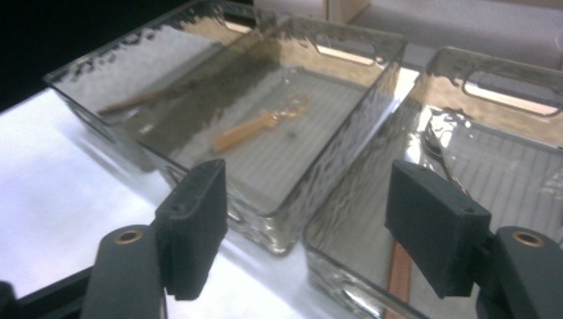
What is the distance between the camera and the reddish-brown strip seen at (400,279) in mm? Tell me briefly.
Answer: Somewhere near 215 mm.
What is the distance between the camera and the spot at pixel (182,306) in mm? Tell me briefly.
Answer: Somewhere near 230 mm.
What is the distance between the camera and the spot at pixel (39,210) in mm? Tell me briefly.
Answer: Somewhere near 308 mm.
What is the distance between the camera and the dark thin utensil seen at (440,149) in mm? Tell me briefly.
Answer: Somewhere near 304 mm.
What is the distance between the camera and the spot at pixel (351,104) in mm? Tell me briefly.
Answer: Somewhere near 362 mm.
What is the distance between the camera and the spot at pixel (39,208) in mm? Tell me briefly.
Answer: Somewhere near 309 mm.
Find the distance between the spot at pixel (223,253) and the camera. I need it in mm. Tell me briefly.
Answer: Approximately 255 mm.
